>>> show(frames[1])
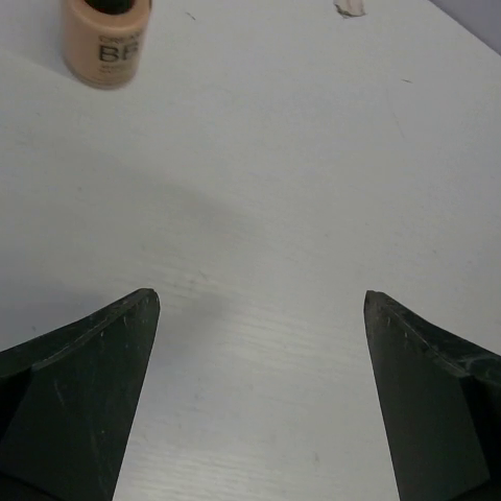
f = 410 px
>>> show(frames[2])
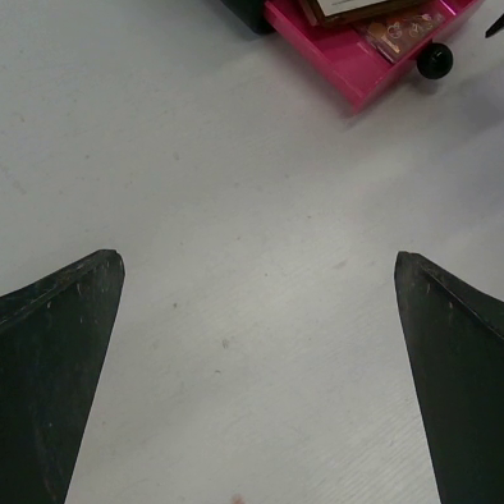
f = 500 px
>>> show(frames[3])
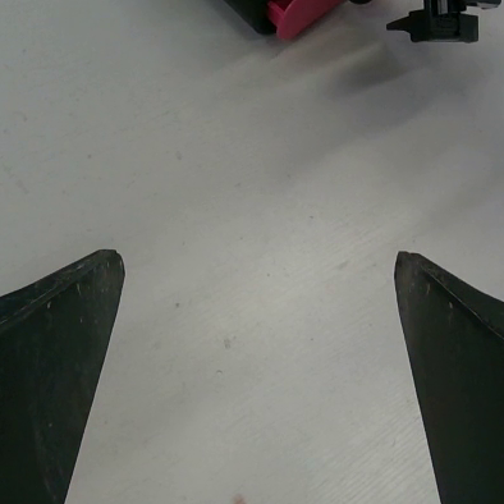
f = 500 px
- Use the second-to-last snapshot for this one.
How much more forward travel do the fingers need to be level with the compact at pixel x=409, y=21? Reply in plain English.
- Depth-wise, along the approach, the compact at pixel x=409, y=21 lies in front of the fingers by 337 mm.
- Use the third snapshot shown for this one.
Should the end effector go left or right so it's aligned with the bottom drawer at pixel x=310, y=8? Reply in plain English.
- To line up with the bottom drawer at pixel x=310, y=8, the gripper must shift right.
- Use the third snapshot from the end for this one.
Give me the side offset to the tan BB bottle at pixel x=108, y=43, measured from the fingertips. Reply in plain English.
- The left/right displacement of the tan BB bottle at pixel x=108, y=43 relative to the tool tip is 67 mm left.
